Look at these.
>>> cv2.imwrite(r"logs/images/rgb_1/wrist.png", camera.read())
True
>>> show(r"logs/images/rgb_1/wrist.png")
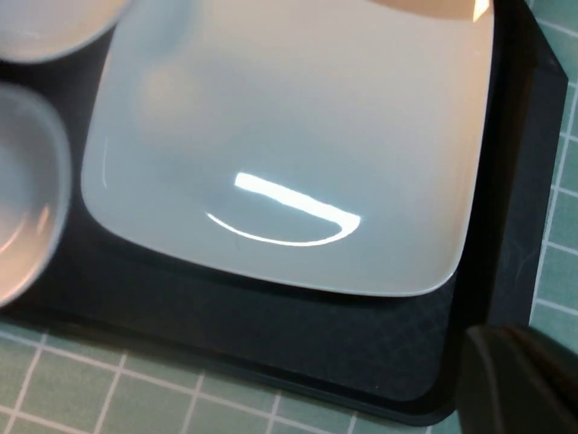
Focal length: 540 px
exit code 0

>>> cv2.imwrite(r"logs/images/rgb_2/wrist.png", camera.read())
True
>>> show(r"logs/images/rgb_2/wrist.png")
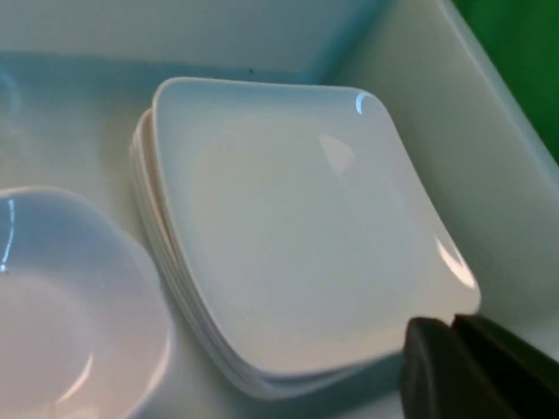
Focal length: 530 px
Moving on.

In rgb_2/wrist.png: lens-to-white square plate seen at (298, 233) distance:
37.9 cm.
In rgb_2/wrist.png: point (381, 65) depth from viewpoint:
50.1 cm.
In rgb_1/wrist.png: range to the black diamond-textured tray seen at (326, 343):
33.5 cm.
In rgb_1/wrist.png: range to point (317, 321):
33.8 cm.
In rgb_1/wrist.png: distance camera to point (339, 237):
34.8 cm.
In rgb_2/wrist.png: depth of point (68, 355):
23.7 cm.
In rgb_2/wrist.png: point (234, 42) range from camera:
45.7 cm.
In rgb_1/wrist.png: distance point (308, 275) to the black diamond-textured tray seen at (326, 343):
4.5 cm.
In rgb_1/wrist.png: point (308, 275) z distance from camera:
33.0 cm.
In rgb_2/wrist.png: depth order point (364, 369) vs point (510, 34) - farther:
Point (510, 34).
